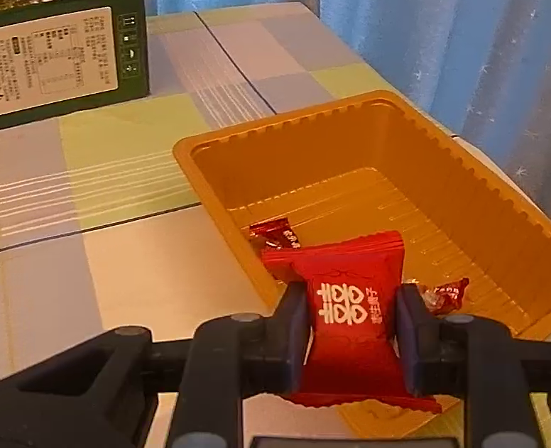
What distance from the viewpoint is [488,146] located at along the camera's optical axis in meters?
1.157

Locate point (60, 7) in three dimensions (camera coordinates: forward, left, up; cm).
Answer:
(45.5, 21.5, 20.0)

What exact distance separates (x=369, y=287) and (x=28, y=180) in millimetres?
403

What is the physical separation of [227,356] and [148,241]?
0.338 metres

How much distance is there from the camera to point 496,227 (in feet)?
1.265

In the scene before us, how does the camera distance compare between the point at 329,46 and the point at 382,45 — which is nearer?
the point at 329,46

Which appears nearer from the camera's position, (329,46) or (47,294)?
(47,294)

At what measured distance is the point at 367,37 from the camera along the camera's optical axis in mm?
939

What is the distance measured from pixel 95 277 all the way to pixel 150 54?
1.156ft

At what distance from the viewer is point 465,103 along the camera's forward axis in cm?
105.8

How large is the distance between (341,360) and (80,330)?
270 mm

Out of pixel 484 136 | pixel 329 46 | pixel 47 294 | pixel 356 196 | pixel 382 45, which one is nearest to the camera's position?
pixel 47 294

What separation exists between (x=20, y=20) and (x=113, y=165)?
17.2 cm

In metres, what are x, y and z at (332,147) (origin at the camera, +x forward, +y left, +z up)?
(0.464, -0.050, 0.068)

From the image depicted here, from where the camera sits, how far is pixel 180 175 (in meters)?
0.473

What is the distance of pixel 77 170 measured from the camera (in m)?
0.468

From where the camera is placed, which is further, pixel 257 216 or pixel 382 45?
pixel 382 45

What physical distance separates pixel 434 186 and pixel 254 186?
15.2cm

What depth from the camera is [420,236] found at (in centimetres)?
43.3

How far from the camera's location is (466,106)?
1.068 m

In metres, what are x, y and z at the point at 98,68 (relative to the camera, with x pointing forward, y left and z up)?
(0.513, 0.187, 0.155)

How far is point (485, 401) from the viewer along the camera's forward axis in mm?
71

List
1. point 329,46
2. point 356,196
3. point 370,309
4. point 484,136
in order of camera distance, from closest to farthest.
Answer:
1. point 370,309
2. point 356,196
3. point 329,46
4. point 484,136
